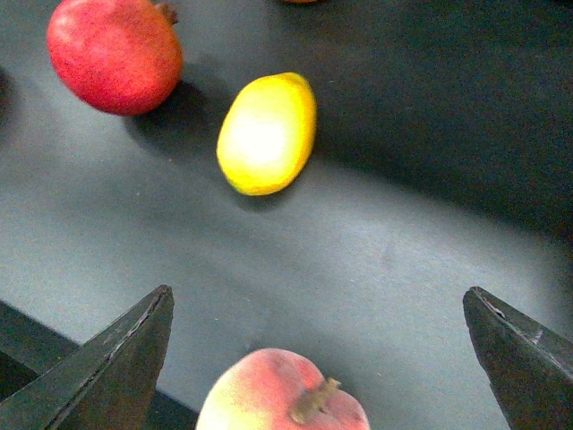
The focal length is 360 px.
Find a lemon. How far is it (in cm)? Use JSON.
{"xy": [266, 134], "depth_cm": 20.2}
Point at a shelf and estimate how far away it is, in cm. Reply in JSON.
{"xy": [431, 223], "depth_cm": 21.8}
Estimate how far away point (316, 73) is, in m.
0.263
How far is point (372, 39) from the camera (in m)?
0.265
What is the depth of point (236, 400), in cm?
14.9
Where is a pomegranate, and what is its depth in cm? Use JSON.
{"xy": [112, 54], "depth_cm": 21.0}
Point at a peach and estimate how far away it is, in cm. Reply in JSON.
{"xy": [281, 395], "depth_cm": 15.4}
